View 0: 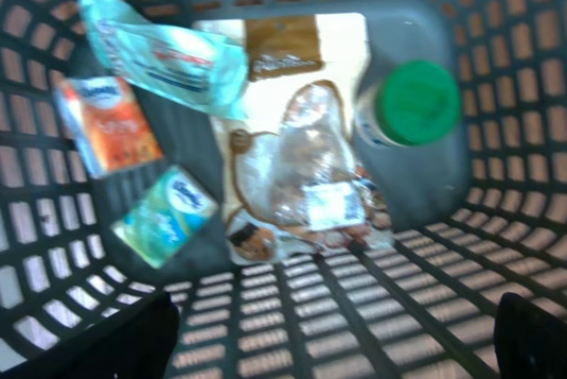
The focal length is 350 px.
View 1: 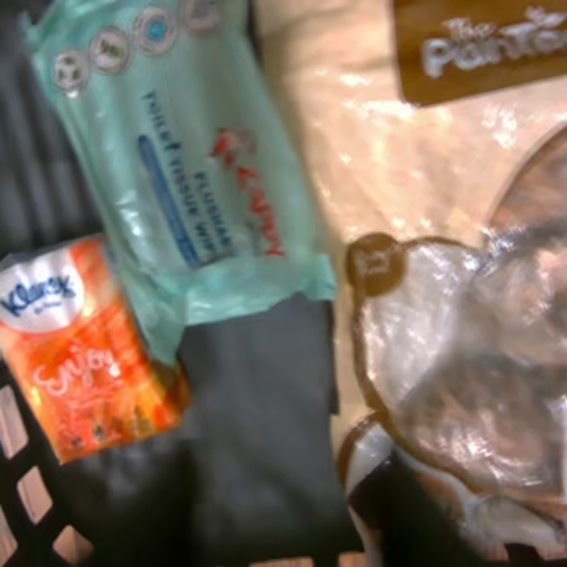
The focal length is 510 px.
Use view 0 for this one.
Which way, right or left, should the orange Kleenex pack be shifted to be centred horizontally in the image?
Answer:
Right.
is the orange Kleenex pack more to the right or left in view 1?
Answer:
Left.
